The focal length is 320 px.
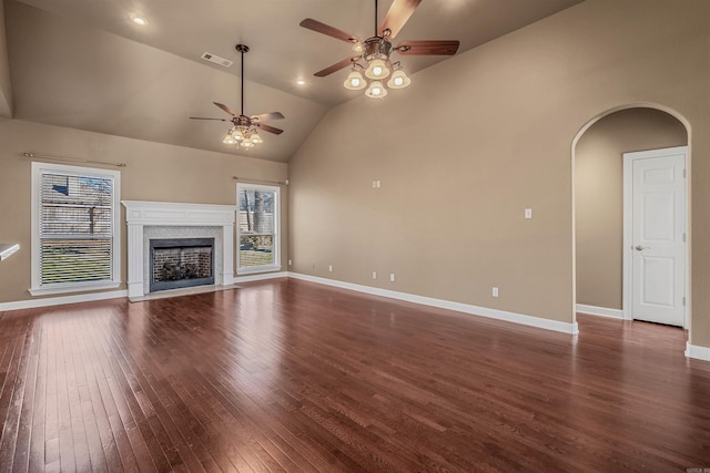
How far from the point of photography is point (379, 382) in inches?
105

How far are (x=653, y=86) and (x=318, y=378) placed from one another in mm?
4347

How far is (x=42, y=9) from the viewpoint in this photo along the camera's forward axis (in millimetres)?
3750

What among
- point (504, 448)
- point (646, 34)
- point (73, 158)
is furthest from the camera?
point (73, 158)

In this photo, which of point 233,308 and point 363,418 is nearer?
point 363,418

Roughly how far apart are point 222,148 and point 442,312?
18.7 feet

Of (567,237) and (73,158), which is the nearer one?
(567,237)

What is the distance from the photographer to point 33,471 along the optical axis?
1682 mm

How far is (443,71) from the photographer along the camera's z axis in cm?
494

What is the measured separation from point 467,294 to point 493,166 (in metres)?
1.87

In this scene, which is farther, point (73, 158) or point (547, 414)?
point (73, 158)

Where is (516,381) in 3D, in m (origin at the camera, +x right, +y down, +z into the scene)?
(1.35, 1.21, 2.66)

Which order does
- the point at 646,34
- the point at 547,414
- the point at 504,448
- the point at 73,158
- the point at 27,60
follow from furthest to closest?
1. the point at 73,158
2. the point at 27,60
3. the point at 646,34
4. the point at 547,414
5. the point at 504,448

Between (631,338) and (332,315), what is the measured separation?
368 cm

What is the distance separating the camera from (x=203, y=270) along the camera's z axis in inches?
277

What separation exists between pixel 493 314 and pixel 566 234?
1.42m

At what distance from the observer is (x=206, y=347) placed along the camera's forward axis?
3467 millimetres

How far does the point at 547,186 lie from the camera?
3.95 meters

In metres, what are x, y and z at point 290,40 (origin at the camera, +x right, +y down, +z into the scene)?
(-0.87, -2.64, 4.30)

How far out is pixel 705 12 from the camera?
2.96 metres

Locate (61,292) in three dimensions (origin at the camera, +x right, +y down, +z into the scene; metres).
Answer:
(-4.93, 0.95, 5.37)

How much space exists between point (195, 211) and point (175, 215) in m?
0.39

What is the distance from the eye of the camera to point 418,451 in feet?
6.01
